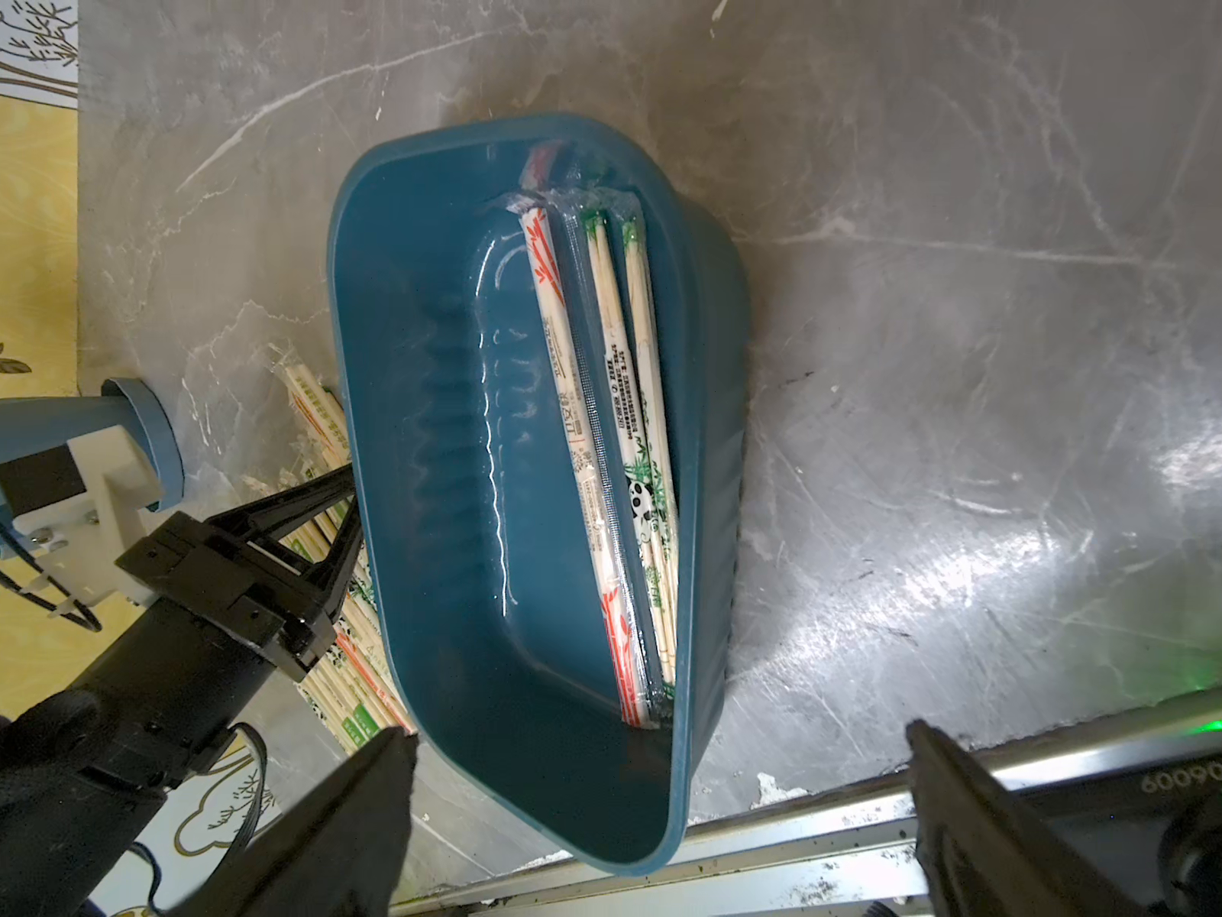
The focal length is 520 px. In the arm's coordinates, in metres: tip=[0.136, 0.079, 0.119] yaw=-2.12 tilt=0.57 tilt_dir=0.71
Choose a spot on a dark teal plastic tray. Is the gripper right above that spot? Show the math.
Dark teal plastic tray: at (473, 517)
Spot straight below the gripper: (810, 521)
Offset right in the image ≈ -0.158 m
Offset up in the image ≈ -0.027 m
Image right, in the arm's axes = (cos(yaw), sin(yaw)) = (cos(-2.12), sin(-2.12)) = (-0.522, -0.853)
Image up, in the arm's axes = (-sin(yaw), cos(yaw)) = (0.853, -0.522)
Move = offset right × image right + offset up × image up = -0.158 × (-0.522, -0.853) + (-0.027) × (0.853, -0.522) = (0.059, 0.149) m
Goal = tip + move = (0.136, 0.079) + (0.059, 0.149) = (0.195, 0.228) m
Distance to move = √(0.059² + 0.149²) = 0.160 m
Lined up (within 0.02 m)? 0.160 ≥ 0.02, so no
